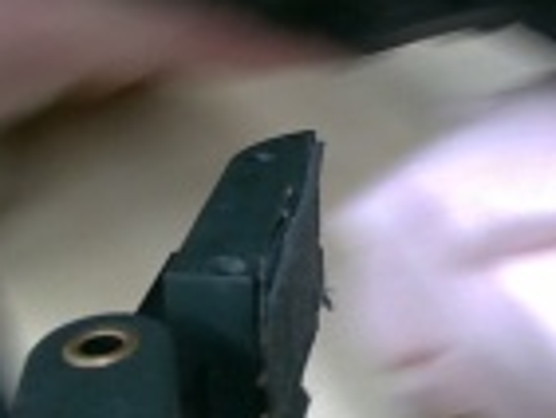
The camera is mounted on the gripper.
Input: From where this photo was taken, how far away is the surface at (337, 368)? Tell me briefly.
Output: It's about 17.3 centimetres away.
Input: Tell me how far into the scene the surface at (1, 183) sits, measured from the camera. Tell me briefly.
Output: Around 22.9 centimetres.
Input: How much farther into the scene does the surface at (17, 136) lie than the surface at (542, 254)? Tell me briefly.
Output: by 10.1 centimetres
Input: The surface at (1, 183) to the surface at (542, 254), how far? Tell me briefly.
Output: 14.6 centimetres or so.
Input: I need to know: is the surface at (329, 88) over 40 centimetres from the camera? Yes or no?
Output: No.
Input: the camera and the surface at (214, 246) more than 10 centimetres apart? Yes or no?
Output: No.
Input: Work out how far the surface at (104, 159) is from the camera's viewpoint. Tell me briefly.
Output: I'd say 22.1 centimetres.
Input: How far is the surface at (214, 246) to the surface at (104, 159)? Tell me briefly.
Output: That's roughly 15.1 centimetres.
